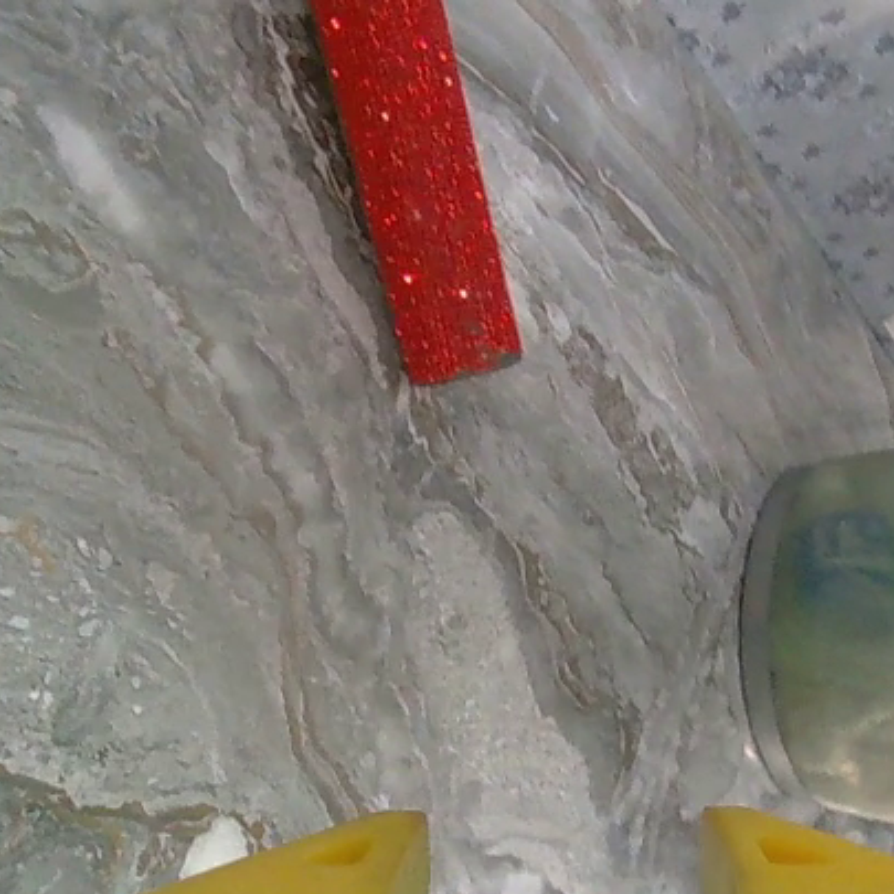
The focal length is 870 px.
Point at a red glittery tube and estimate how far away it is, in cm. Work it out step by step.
Location: (391, 60)
Endpoints: (360, 196), (478, 165)
Apparent size = √((478 − 360)² + (196 − 165)²) = 122 px
Physical size ≈ 3.7 cm
Distance = focal length × physical size / apparent size = 870 × 3.7 / 122 = 26.4 cm
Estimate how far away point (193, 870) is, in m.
0.227
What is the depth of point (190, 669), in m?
0.229
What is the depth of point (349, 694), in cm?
26.9
